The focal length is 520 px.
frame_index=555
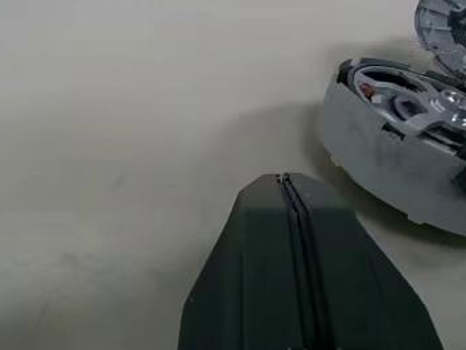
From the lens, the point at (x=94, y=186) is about 172 mm away.
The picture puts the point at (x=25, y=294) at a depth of 138 mm.
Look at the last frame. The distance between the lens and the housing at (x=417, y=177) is 163 mm.
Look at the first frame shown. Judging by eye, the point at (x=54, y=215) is 160 mm from the camera.
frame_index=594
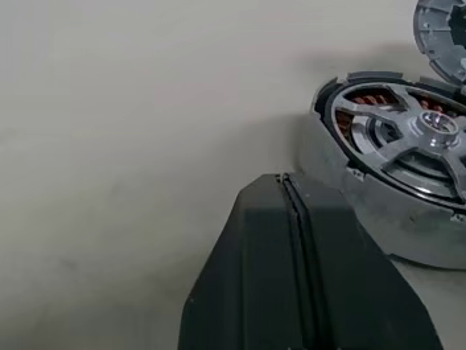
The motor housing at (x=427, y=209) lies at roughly 156 mm from the camera.
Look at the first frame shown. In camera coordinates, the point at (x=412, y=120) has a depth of 170 mm.
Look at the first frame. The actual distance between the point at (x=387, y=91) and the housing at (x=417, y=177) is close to 39 mm.
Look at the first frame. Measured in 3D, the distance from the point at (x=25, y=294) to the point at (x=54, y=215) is 29 mm.
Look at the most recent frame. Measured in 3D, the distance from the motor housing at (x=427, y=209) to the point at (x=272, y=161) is 64 mm.
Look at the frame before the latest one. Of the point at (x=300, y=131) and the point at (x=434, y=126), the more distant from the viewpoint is the point at (x=300, y=131).
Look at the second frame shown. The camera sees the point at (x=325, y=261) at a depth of 68 mm.
